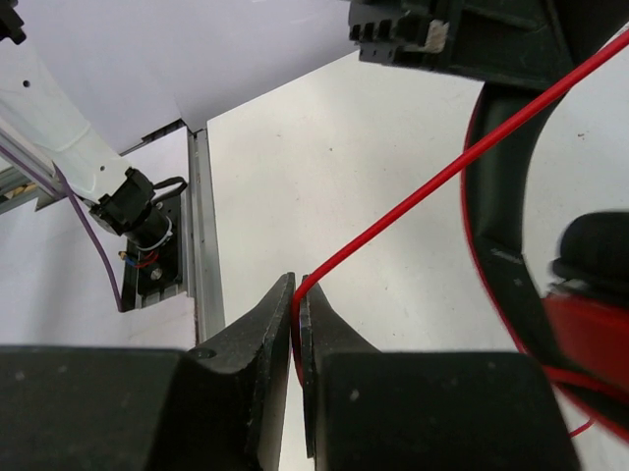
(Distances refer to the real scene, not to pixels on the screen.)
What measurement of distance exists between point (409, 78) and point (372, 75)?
74mm

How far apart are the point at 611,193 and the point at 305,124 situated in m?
0.45

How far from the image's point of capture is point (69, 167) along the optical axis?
0.45 metres

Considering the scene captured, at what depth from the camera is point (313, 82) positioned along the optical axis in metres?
0.74

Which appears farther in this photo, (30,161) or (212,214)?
(30,161)

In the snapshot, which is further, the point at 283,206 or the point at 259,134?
the point at 259,134

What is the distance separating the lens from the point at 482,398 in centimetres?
3.2

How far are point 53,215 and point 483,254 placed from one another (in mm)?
876

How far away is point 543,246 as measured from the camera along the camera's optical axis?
0.40 meters

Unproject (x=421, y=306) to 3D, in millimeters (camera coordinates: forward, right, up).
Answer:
(408, 113, -69)

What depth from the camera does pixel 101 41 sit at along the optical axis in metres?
0.67

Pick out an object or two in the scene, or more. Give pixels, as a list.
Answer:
- thin red cable (442, 177)

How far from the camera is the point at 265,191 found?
600mm

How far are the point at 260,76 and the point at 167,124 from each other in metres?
0.22

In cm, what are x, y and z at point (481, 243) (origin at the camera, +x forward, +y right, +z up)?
(16.6, 7.2, -0.1)

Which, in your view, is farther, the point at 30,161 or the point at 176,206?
the point at 30,161

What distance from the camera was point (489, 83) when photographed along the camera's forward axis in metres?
0.17

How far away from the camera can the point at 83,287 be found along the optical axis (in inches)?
24.28
